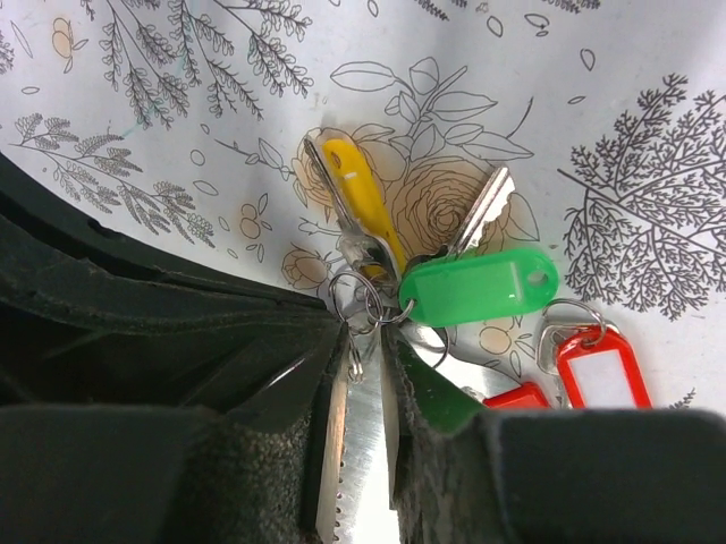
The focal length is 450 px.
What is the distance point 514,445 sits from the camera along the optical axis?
32mm

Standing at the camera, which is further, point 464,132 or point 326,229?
point 326,229

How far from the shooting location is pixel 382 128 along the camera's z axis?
13.6cm

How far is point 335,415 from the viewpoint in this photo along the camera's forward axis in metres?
0.093

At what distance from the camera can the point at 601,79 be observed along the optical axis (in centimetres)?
11.1

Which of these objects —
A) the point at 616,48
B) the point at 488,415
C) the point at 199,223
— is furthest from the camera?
the point at 199,223

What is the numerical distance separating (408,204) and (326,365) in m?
0.062

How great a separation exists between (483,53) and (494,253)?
0.182 ft

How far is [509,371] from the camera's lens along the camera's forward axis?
5.94 inches

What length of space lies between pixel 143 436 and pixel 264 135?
134 mm

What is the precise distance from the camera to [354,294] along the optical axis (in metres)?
0.161

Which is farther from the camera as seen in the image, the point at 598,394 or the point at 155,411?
the point at 598,394

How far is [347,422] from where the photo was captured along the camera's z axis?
186mm

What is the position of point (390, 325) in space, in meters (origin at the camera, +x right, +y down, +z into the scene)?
(0.008, 0.015, 0.141)

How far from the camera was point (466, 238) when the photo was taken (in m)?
0.138

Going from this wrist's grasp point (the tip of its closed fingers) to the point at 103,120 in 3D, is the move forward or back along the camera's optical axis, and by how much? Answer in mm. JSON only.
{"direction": "forward", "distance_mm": 25}

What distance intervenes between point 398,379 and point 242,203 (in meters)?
0.100

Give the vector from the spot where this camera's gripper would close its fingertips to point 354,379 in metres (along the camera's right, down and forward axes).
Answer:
(-0.004, 0.022, 0.025)

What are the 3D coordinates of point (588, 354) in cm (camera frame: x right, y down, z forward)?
(6.7, 2.4, 13.5)

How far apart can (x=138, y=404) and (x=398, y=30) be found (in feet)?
0.414

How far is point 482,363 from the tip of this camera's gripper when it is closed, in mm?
42

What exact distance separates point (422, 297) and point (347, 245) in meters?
0.031

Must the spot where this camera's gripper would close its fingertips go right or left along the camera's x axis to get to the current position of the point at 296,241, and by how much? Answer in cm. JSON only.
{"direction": "left", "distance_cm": 2.5}

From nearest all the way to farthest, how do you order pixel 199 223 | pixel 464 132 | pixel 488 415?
pixel 488 415 → pixel 464 132 → pixel 199 223

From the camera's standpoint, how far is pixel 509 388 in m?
0.153

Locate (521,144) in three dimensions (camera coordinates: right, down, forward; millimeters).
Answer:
(43, -37, 123)
